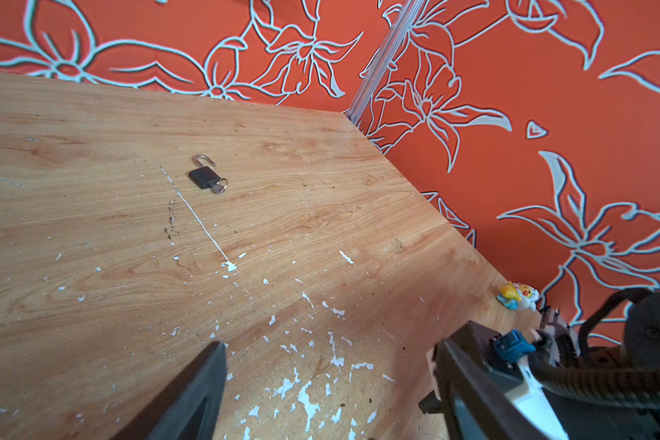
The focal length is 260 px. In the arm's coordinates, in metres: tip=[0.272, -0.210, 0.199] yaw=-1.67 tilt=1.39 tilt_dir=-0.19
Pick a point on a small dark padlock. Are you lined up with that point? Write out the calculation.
Small dark padlock: pixel (202, 175)
Going straight down, the gripper lands: below the picture
Offset right in the picture ≈ -0.113 m
Offset up in the picture ≈ 0.274 m
Picture right, in the arm's axes = (cos(yaw), sin(yaw)) = (cos(-1.67), sin(-1.67)) = (-0.099, -0.995)
Picture up, in the arm's axes = (-sin(yaw), cos(yaw)) = (0.995, -0.099)
Move = offset right × picture right + offset up × picture up = -0.113 × (-0.099, -0.995) + 0.274 × (0.995, -0.099) = (0.284, 0.085) m
New position = tip + move = (0.272, -0.210) + (0.284, 0.085) = (0.556, -0.125) m
Length of the move = √(0.284² + 0.085²) = 0.296 m
Lined up (within 0.02 m)? 0.296 ≥ 0.02, so no
